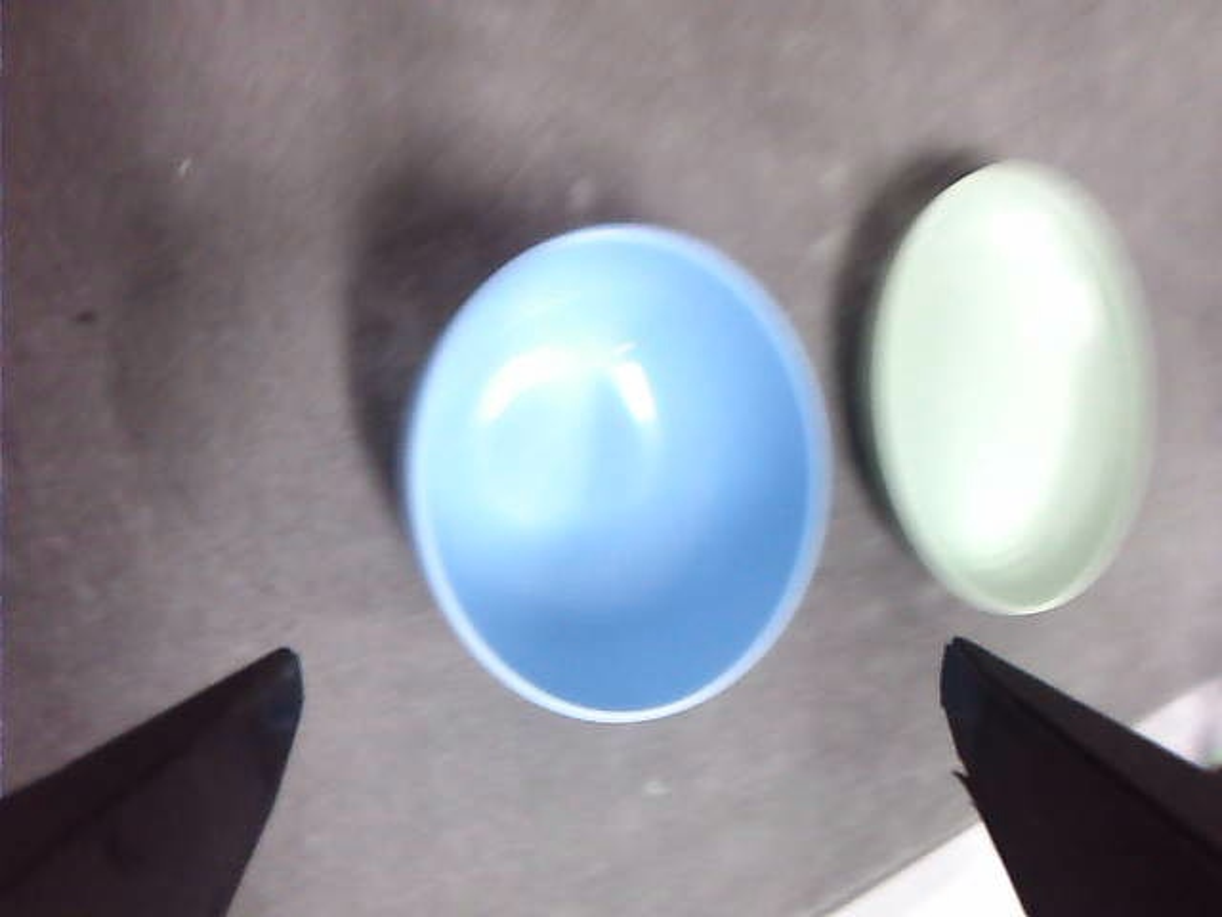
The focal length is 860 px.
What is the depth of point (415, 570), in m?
0.264
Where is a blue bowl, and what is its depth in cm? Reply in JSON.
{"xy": [617, 482], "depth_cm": 29.5}
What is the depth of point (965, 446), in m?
0.402
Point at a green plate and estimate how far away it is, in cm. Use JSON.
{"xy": [1012, 400], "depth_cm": 42.2}
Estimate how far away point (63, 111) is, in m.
0.216
